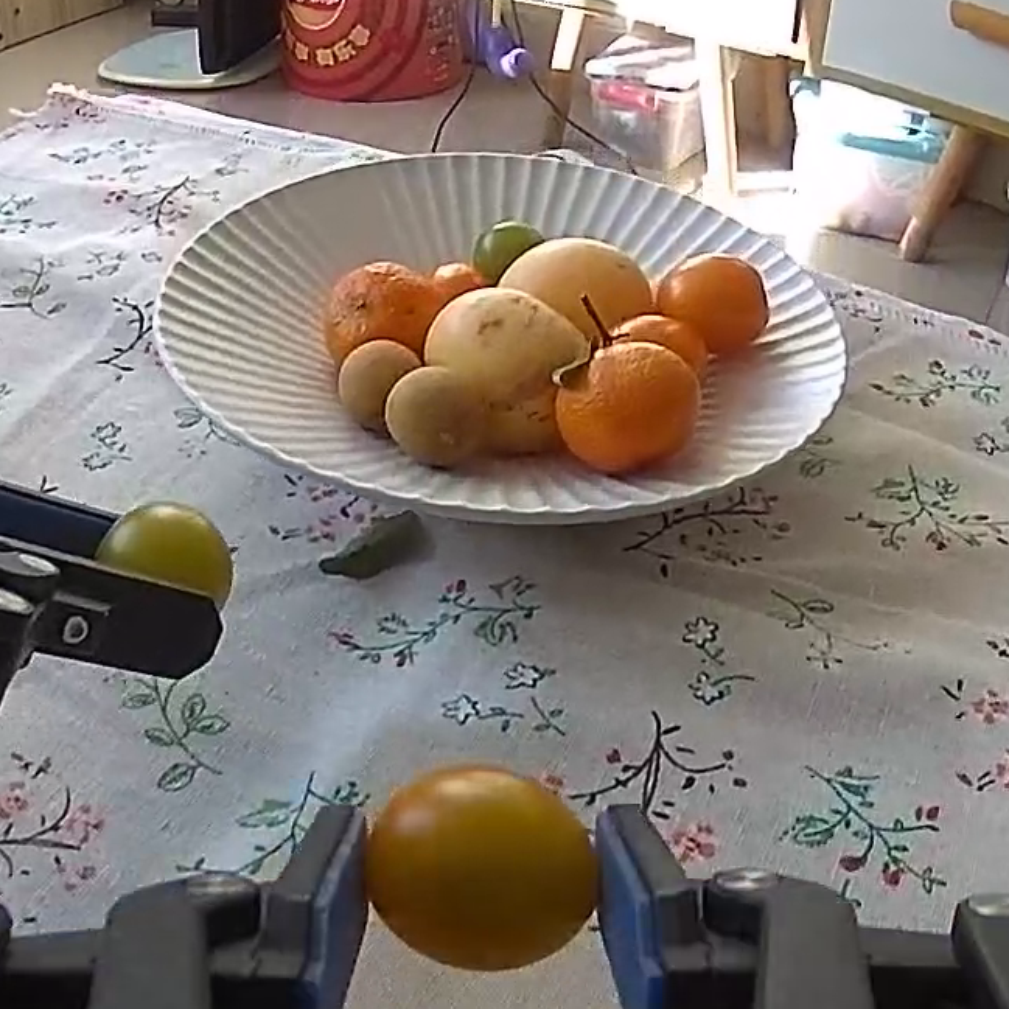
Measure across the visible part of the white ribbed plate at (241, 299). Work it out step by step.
Real span ≈ 20.9 cm
Opposite edges: (157, 316), (845, 359)
Apparent span = √((845 - 157)² + (359 - 316)²) = 689 px
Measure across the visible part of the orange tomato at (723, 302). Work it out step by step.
Real span ≈ 3.3 cm
Opposite edges: (679, 266), (761, 332)
Apparent span = √((761 - 679)² + (332 - 266)²) = 105 px
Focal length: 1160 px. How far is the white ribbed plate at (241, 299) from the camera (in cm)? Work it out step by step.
Depth = focal length · real span / apparent span = 1160 · 20.9 / 689 = 35.2 cm
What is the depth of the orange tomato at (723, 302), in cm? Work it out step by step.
Depth = focal length · real span / apparent span = 1160 · 3.3 / 105 = 36.5 cm
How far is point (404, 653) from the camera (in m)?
0.294
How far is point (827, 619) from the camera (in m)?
0.303
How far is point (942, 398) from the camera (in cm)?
38.6
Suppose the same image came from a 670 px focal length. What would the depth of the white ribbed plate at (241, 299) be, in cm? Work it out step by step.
Depth = focal length · real span / apparent span = 670 · 20.9 / 689 = 20.3 cm
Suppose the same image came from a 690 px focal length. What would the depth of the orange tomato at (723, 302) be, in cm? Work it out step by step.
Depth = focal length · real span / apparent span = 690 · 3.3 / 105 = 21.7 cm
